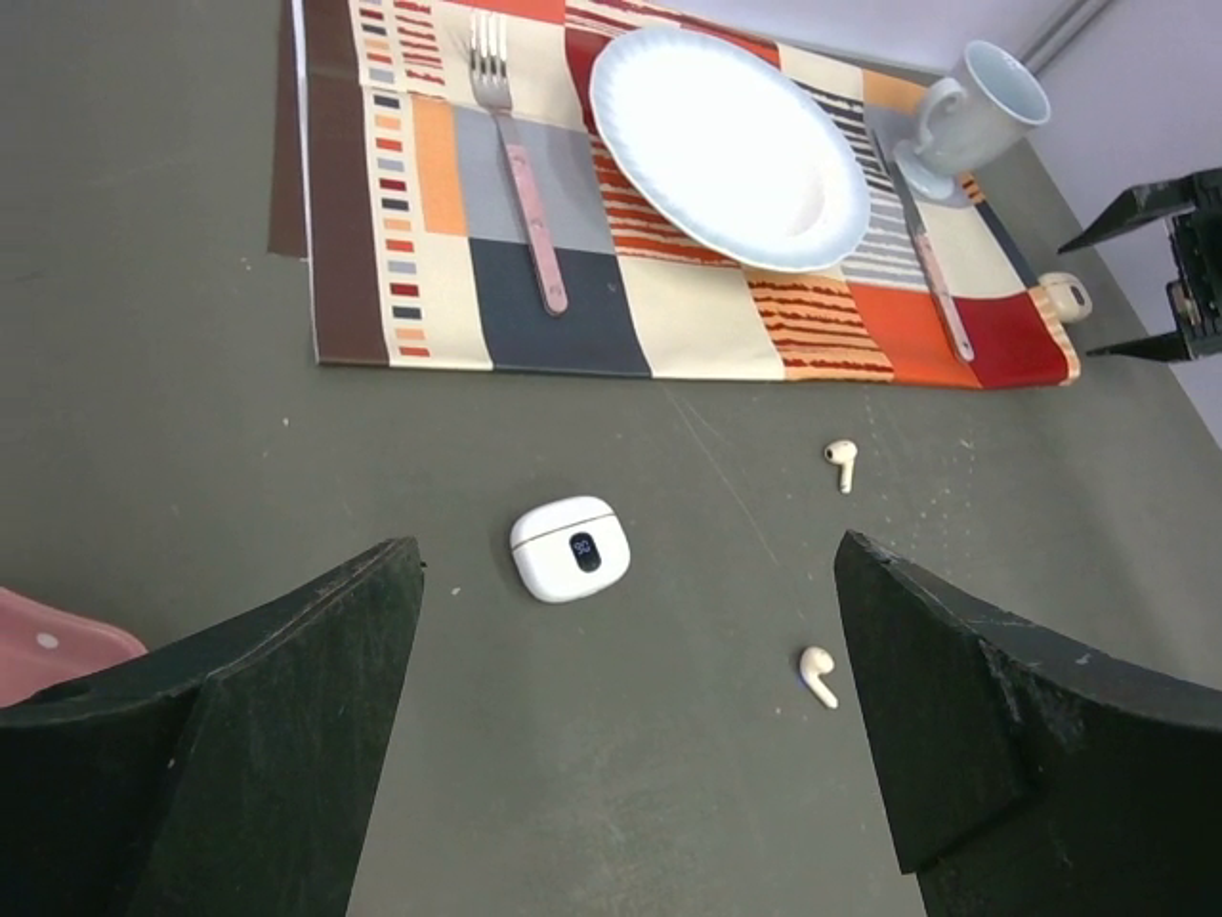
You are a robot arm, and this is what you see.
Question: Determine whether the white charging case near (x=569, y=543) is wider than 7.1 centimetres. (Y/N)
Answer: N.

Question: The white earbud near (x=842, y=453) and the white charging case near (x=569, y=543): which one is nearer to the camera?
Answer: I'd say the white charging case.

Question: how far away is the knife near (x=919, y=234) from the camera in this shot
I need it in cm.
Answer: It's roughly 59.6 centimetres from the lens.

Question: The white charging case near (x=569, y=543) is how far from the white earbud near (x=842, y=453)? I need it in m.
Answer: About 0.198 metres, straight-line.

